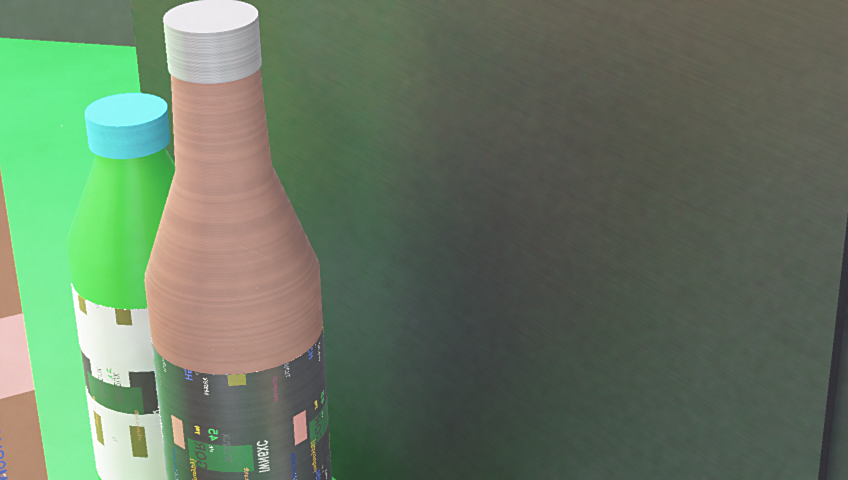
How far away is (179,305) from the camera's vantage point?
0.56m

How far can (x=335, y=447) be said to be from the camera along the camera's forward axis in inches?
27.24

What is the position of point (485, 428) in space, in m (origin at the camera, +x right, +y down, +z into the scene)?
(0.022, 0.066, 0.592)

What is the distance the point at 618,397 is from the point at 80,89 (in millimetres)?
637

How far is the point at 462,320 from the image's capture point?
0.58m

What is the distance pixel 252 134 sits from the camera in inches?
21.37

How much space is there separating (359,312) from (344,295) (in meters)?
0.01

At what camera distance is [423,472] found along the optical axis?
2.093 feet

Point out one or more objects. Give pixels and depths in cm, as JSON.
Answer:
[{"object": "bottle", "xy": [232, 273], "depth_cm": 55.0}]

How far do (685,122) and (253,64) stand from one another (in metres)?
0.15

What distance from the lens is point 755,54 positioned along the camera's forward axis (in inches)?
16.91

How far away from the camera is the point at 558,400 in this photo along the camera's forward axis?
1.802 ft

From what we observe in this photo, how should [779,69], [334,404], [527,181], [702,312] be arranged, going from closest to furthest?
[779,69]
[702,312]
[527,181]
[334,404]

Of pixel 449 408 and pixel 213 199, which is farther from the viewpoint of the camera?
pixel 449 408

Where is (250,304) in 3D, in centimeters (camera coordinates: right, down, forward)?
(-5.7, 2.1, 55.2)

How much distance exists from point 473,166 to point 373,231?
0.08 metres

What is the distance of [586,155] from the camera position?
0.50 m

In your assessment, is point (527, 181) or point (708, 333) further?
point (527, 181)
